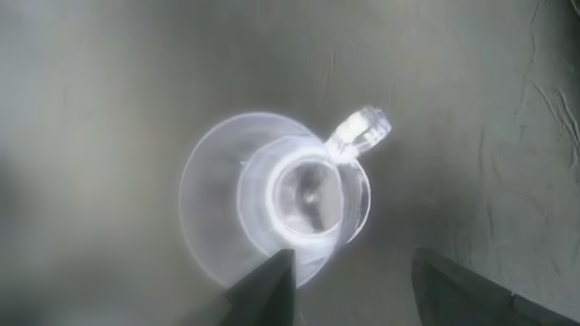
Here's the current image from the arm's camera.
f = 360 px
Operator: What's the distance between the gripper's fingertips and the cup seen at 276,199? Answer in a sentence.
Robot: The fingertips are 111 millimetres from the cup seen at 276,199.
